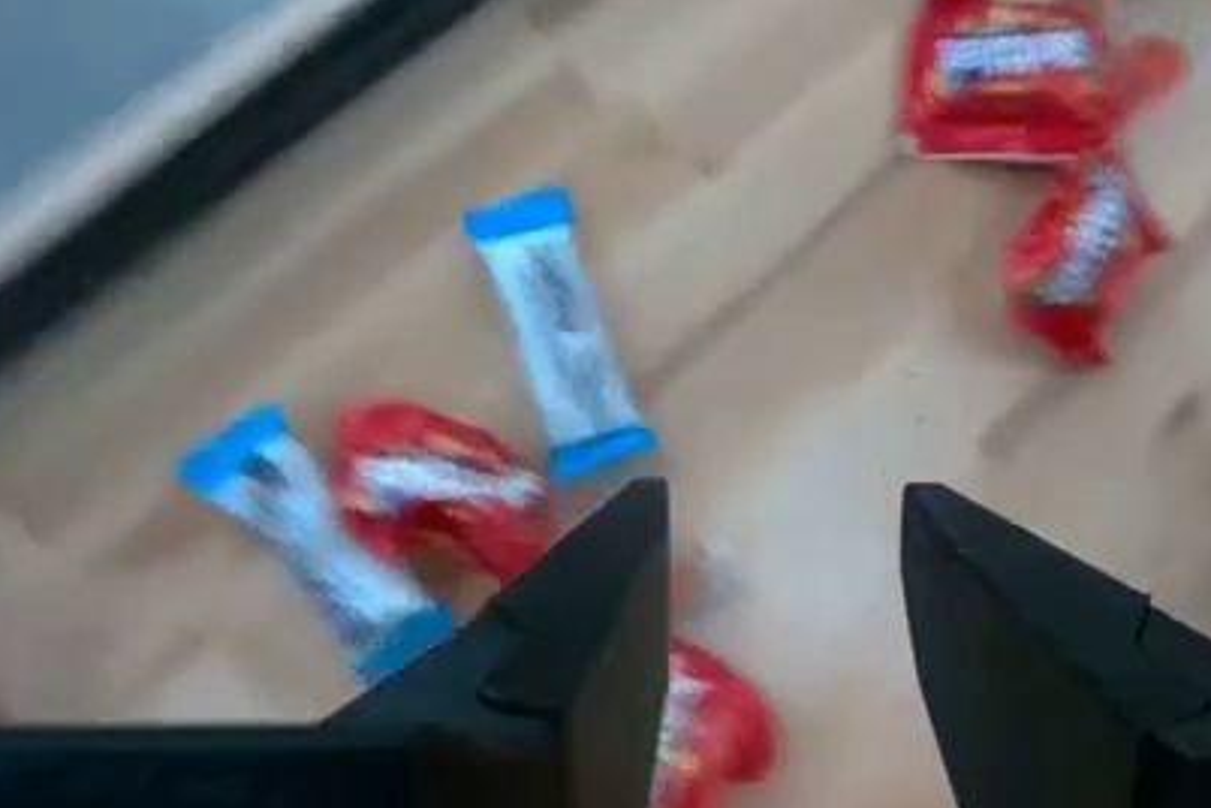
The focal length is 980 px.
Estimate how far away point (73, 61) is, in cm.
35.6
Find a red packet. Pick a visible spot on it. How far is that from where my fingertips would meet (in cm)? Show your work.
Where the fingertips would meet: at (792, 523), depth ≈ 11.0 cm
Red packet: at (1085, 248), depth ≈ 33.0 cm
Forward = object depth − fingertip depth = 33.0 − 11.0 = 22.0 cm
Right of the fingertips ≈ 12.0 cm
Down from the fingertips ≈ -5.4 cm
Distance = √(forward² + right² + down²) = √(22.0² + 12.0² + (-5.4)²) = 25.6 cm
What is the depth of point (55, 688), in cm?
29.5
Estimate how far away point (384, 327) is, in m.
0.321
